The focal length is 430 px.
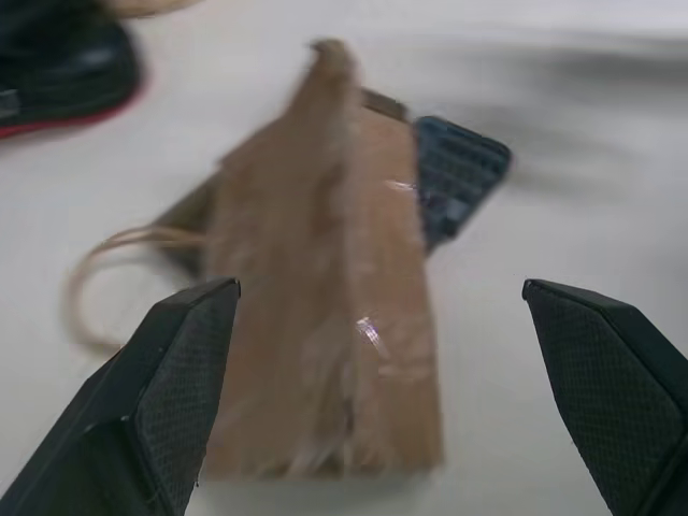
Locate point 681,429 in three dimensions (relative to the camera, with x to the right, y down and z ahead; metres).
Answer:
(0.046, 0.023, 0.056)

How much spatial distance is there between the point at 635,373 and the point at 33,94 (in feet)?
1.428

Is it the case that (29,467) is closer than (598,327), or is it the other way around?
(29,467)

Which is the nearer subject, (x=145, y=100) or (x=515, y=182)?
(x=515, y=182)

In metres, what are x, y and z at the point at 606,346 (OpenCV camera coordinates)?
(0.045, 0.015, 0.072)

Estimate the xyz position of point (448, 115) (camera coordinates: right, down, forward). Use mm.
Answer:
(80, -109, 321)

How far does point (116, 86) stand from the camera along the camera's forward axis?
1.195ft

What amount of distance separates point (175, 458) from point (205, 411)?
13mm

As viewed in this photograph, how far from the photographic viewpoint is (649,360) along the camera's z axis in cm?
6.4

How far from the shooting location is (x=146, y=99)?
0.394 meters

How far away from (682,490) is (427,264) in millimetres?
193

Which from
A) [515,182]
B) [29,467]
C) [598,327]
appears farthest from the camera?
[515,182]

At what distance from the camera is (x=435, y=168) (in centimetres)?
28.2

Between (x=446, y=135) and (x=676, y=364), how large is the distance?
256mm

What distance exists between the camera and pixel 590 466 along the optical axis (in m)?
0.076

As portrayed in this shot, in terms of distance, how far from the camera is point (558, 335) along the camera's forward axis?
0.087 m

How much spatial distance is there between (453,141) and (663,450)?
10.21 inches

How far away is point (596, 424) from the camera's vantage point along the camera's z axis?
74 millimetres

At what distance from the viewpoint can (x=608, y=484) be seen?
70 mm

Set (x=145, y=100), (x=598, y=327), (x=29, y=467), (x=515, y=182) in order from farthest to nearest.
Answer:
(x=145, y=100) > (x=515, y=182) > (x=598, y=327) > (x=29, y=467)

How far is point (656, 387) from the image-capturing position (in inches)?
2.39

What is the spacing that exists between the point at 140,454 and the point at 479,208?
24.8 cm

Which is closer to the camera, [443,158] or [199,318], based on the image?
[199,318]
